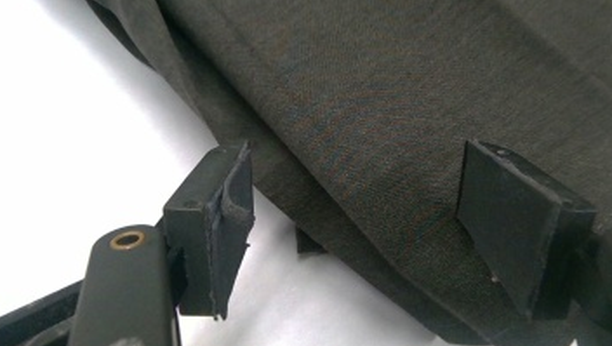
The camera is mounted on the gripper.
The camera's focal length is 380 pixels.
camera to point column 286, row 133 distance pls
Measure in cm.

~12.3 centimeters

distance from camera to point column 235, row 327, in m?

~0.136 meters

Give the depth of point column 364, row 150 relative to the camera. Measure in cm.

~11.9 centimeters

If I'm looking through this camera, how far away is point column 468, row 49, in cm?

~15.9 centimeters

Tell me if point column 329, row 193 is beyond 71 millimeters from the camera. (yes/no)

yes

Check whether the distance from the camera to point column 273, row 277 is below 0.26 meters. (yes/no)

yes

